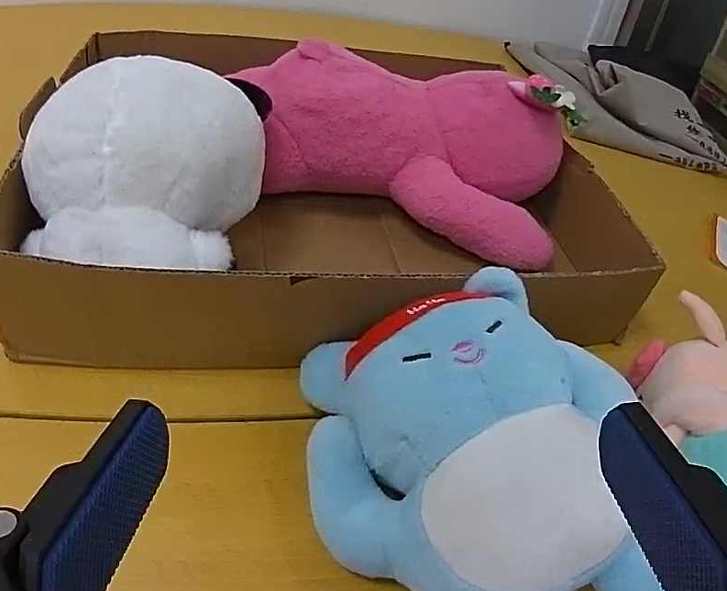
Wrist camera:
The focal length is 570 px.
Which is the more distant of the spot at (448, 576) and the spot at (354, 206)? The spot at (354, 206).
farther from camera: the spot at (510, 94) than the spot at (398, 486)? Yes.
Q: distance between the spot at (310, 112) and the spot at (354, 206)? Roughly 3.8 inches.
How far does the camera sit from the spot at (362, 105)? Roughly 16.1 inches.
Which is nearest the camera out of the spot at (576, 266) and the spot at (310, 112)? The spot at (310, 112).
What distance is there between the spot at (398, 486) and the spot at (448, 576)? Roughly 2.0 inches.
